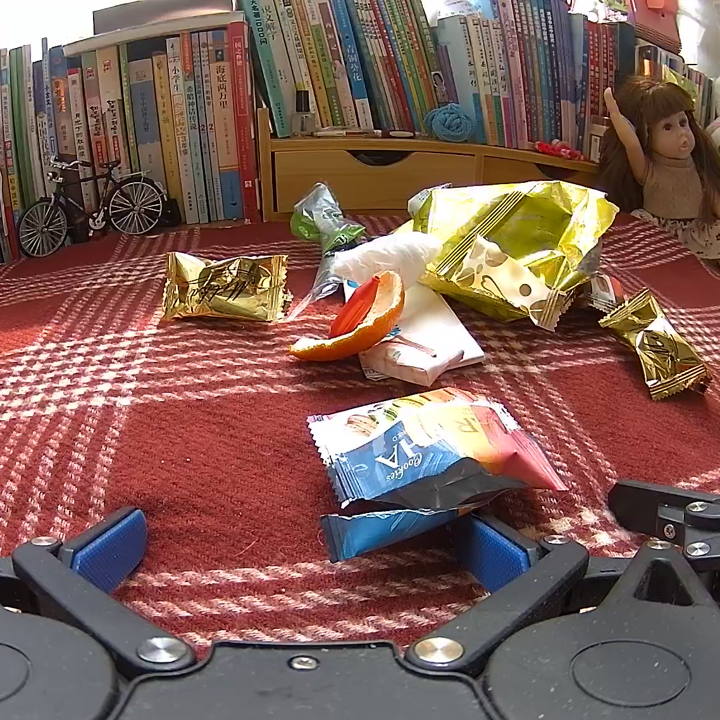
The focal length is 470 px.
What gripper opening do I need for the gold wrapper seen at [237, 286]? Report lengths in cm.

3.3

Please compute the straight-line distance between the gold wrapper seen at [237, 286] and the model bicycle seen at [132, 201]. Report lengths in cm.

30.8

